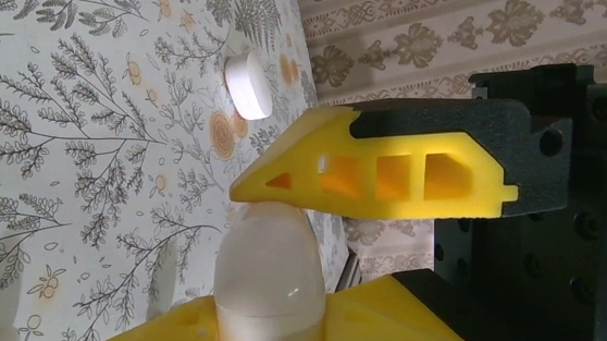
Longest side of the small round white disc case at (248, 84) — how long? I need it in centimeters. A rough figure will do. My estimate is 6 cm.
Given the charging case at (268, 317) and the small round white disc case at (248, 84), return the one closer to the camera. Going with the charging case.
